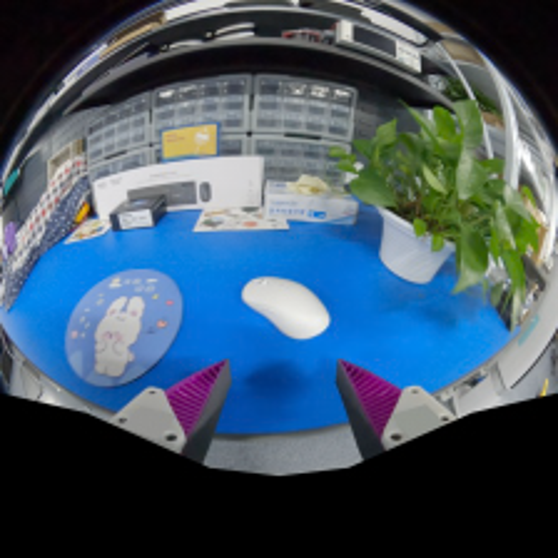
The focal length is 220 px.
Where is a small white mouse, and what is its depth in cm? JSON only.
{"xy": [292, 310], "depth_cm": 24.9}
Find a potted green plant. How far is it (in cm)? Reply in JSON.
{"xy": [432, 193], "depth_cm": 24.6}
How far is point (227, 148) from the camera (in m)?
0.49
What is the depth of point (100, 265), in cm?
32.9
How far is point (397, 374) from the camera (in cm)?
21.0
